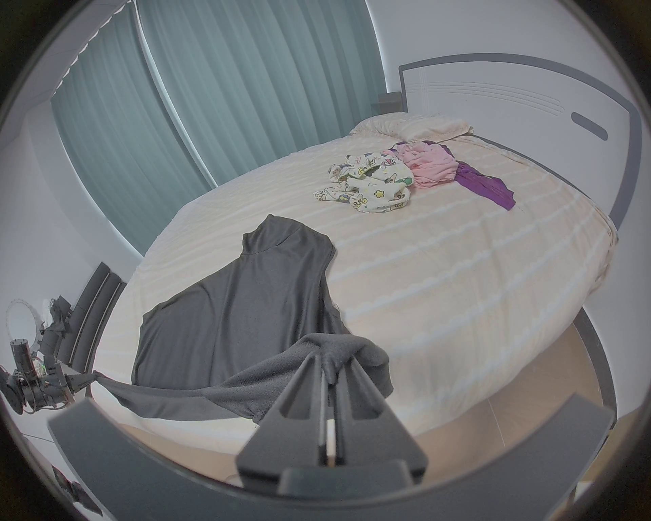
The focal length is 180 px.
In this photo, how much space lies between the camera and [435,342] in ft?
0.648

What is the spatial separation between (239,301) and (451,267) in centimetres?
40.3

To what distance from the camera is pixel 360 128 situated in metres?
1.074

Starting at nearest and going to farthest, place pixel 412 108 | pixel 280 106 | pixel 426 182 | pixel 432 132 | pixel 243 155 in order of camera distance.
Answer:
pixel 426 182
pixel 432 132
pixel 412 108
pixel 280 106
pixel 243 155

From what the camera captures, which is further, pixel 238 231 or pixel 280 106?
pixel 280 106

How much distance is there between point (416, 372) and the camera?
182 millimetres

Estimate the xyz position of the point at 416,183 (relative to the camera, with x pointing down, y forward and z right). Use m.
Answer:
(-0.218, 0.439, 0.258)

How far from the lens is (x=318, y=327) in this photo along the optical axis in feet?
0.826

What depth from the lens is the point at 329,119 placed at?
129.0 centimetres

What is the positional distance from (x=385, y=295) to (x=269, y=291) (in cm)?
21.5

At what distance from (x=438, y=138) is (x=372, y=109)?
1.074 m

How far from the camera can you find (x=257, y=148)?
1.333 metres

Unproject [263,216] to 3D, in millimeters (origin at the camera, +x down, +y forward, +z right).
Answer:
(-146, 561, -206)

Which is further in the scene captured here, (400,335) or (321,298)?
(321,298)

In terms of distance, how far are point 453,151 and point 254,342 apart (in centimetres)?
93.3

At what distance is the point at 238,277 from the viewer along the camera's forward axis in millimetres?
382

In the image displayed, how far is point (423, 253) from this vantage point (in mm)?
298

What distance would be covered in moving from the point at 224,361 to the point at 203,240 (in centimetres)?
51.4

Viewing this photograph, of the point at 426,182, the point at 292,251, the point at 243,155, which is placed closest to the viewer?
the point at 292,251

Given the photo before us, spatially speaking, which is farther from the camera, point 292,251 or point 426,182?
point 426,182

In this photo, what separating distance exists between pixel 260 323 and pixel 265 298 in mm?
53

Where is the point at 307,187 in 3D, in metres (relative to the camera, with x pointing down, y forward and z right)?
(-0.273, 0.623, -0.064)

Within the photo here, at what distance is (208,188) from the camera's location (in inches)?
57.30
